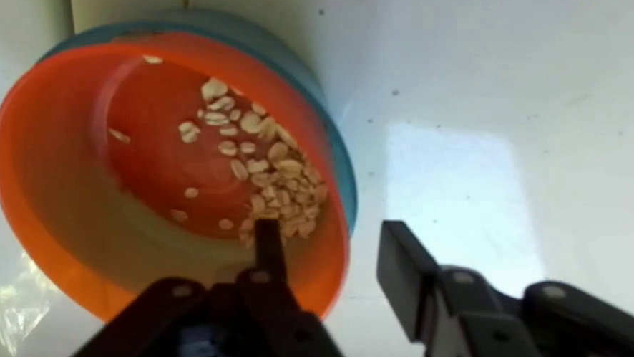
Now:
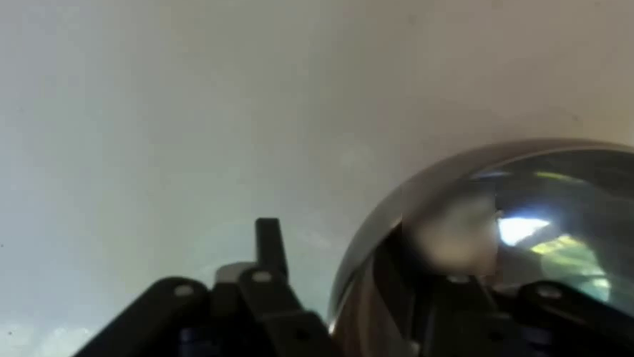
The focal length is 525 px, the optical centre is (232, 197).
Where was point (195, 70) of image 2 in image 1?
out of view
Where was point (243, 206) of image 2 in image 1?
out of view
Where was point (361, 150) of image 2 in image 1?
out of view
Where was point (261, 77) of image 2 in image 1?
out of view
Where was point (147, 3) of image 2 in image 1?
out of view
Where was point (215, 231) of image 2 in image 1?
out of view
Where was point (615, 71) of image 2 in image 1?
out of view
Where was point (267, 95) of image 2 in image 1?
out of view
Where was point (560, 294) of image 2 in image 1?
on the gripper
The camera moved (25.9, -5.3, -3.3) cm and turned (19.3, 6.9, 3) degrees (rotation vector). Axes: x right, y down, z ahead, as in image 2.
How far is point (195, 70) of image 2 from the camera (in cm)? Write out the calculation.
Same point in image 1: out of view, so can't triangulate
Depth by eye ~ 18.6 cm
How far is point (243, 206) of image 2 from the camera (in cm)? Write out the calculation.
Same point in image 1: out of view, so can't triangulate
Depth by eye ~ 20.2 cm
